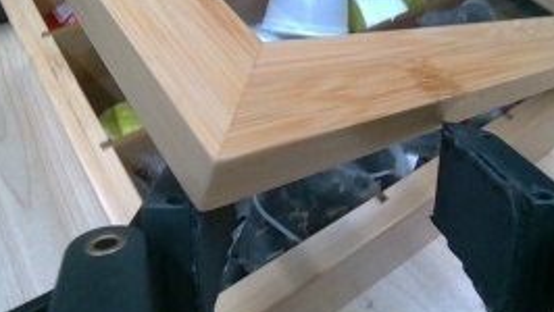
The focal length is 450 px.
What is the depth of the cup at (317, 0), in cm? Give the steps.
True span ~ 3.9 cm
Edges: (269, 0), (346, 0)
Apparent span = 346 - 269 = 77 px
Distance from the camera = focal length * true span / apparent span = 450 * 3.9 / 77 = 22.8 cm
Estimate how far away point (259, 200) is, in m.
0.158
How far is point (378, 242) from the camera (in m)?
0.154
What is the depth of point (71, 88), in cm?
17.2
